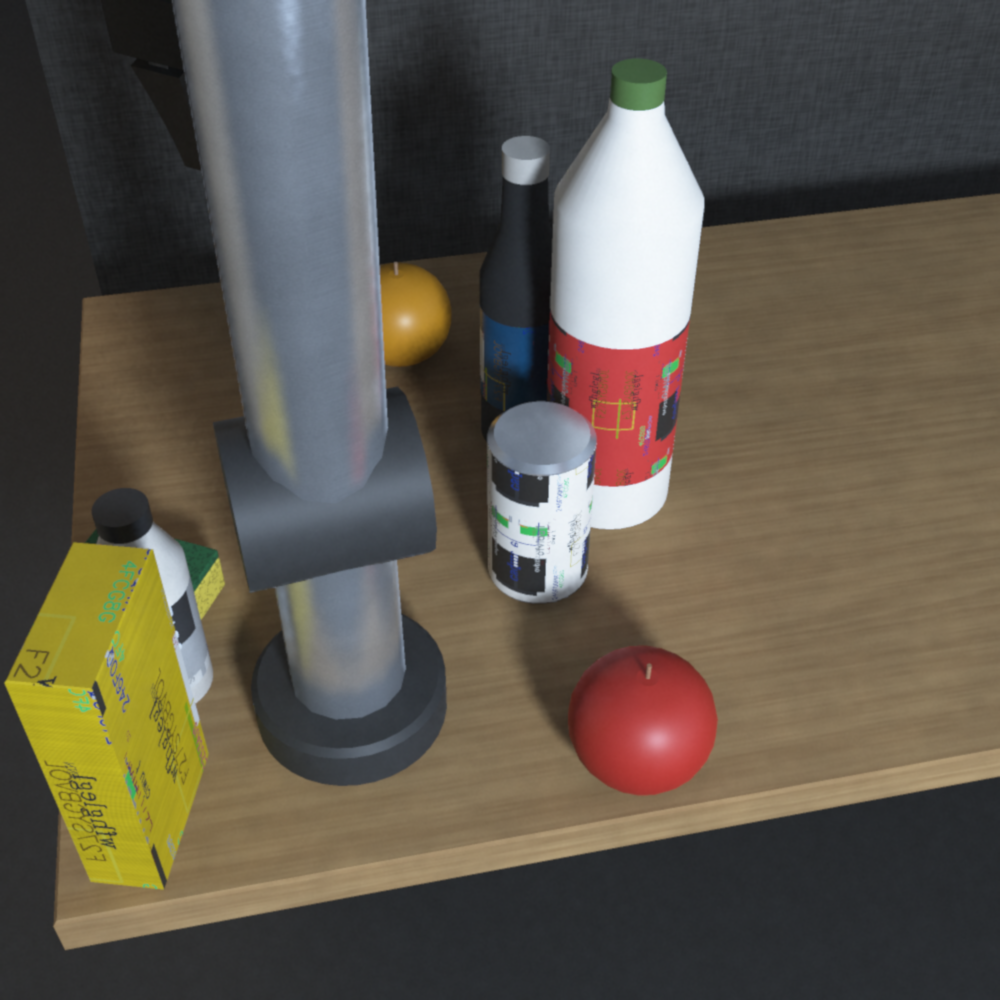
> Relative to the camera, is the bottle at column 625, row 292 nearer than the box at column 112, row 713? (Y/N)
N.
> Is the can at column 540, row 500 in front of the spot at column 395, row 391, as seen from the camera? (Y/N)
N.
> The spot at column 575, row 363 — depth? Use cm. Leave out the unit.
79.7
